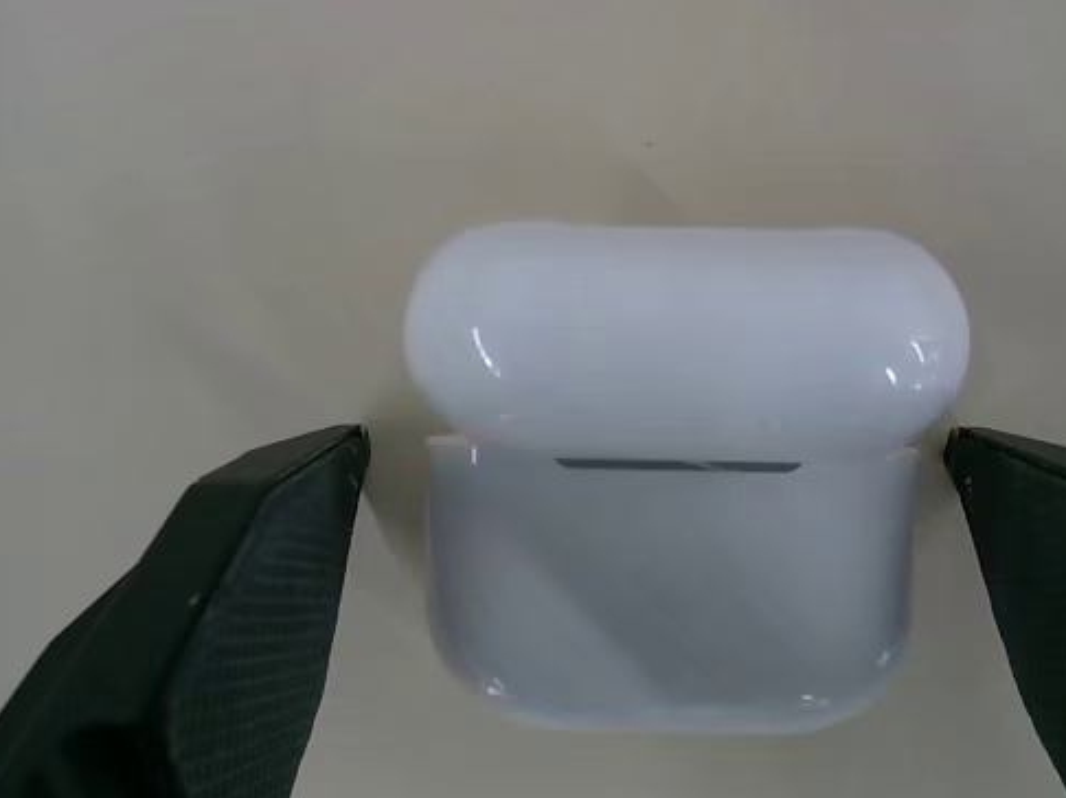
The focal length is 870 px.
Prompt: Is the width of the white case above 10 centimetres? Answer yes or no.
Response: no

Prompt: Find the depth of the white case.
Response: approx. 8.8 centimetres

